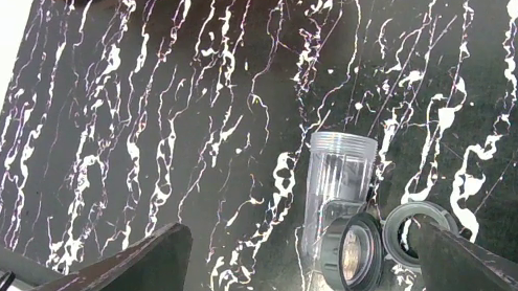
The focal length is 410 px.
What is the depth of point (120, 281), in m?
0.10
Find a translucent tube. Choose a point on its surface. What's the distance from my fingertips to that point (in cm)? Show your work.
Where the fingertips would meet: at (299, 232), depth ≈ 14.9 cm
Translucent tube: at (340, 156), depth ≈ 33.0 cm
Forward = object depth − fingertip depth = 33.0 − 14.9 = 18.1 cm
Right of the fingertips ≈ 3.1 cm
Down from the fingertips ≈ -3.8 cm
Straight-line distance = √(forward² + right² + down²) = √(18.1² + 3.1² + (-3.8)²) = 18.8 cm
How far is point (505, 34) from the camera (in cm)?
33.6
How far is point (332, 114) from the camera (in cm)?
39.3
